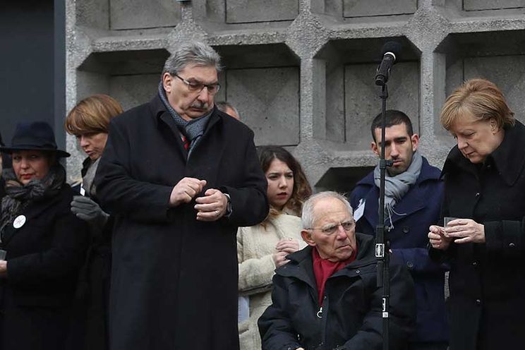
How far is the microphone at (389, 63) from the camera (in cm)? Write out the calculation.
Opposite edges: (394, 40), (379, 86)
True size parallel to the image plane ≈ 20.6 cm
Apparent size = √((394 − 379)² + (86 − 40)²) = 48 px
Focal length ≈ 2970 px
Distance from the camera = focal length × true size / apparent size = 2970 × 20.6 / 48 = 1274.6 cm
